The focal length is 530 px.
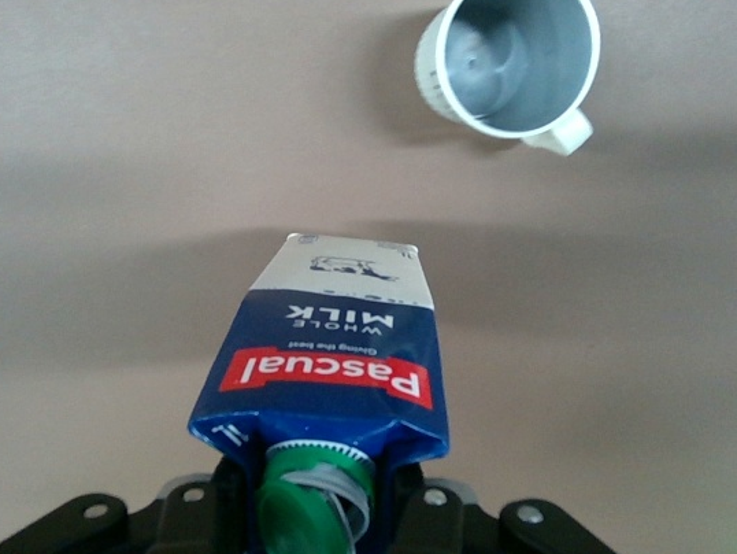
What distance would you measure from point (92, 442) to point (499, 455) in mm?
337

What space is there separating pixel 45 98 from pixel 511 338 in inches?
14.68

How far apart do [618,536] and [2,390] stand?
0.54 metres

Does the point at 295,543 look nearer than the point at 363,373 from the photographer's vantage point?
Yes

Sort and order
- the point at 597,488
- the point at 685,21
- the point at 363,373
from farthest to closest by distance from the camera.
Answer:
the point at 597,488
the point at 685,21
the point at 363,373

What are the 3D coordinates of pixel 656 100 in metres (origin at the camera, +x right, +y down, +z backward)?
(0.200, -0.122, -0.369)

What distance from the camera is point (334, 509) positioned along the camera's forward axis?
12.2 centimetres

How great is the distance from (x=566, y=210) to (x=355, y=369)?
29.5 centimetres

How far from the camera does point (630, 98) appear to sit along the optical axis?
36.7cm

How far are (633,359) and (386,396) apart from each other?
14.40 inches

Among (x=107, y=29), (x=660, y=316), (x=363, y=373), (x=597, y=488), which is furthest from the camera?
(x=597, y=488)

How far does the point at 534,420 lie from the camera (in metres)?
0.45

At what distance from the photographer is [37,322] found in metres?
0.39

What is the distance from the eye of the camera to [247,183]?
1.208 ft

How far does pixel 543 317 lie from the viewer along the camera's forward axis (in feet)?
1.36

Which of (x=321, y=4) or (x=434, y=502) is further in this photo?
(x=321, y=4)

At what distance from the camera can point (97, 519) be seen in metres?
0.10

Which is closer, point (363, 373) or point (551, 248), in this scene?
point (363, 373)

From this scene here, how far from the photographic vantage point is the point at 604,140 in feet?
1.23

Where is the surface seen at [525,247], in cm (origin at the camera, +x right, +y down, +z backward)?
(11.6, -2.2, -39.6)

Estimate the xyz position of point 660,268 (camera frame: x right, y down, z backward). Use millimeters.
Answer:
(224, -7, -409)

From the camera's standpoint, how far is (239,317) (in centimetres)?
16.8

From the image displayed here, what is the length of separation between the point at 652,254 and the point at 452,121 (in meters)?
0.19
